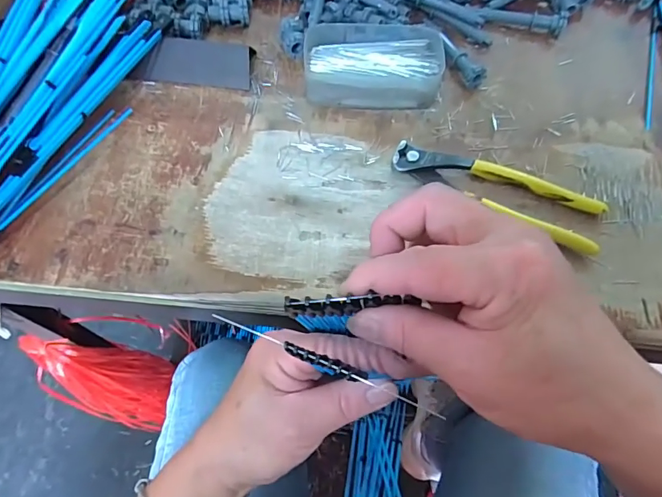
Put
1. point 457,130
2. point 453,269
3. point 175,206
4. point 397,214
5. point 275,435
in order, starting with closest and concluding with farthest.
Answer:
point 453,269
point 397,214
point 275,435
point 175,206
point 457,130

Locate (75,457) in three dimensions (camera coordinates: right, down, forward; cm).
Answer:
(-58.9, 48.2, 103.8)

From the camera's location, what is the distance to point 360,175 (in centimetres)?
36.9

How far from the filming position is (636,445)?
5.94 inches

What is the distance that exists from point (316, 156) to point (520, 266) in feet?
0.830

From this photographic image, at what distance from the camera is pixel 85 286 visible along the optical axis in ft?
1.053

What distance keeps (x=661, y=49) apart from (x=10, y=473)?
1357 millimetres

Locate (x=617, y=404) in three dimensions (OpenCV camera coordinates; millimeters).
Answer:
(94, 51, 147)

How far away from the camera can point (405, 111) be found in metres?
0.405

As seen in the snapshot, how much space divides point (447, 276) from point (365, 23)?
13.47 inches

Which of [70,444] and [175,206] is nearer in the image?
[175,206]

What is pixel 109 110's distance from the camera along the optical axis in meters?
0.389

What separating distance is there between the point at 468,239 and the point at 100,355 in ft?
1.653

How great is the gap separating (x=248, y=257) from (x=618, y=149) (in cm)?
32.7

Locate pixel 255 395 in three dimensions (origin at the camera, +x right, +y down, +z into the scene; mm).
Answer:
(-37, 73, 224)

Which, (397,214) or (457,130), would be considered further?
(457,130)

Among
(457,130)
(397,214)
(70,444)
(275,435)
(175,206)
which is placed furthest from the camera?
(70,444)

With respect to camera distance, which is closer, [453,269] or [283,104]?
[453,269]

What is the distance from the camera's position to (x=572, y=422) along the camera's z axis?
14.9 cm

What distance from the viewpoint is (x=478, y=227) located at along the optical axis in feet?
0.575

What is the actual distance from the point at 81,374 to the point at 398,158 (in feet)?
1.425

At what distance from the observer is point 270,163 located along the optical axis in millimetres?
373

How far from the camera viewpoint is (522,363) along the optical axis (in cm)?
15.0
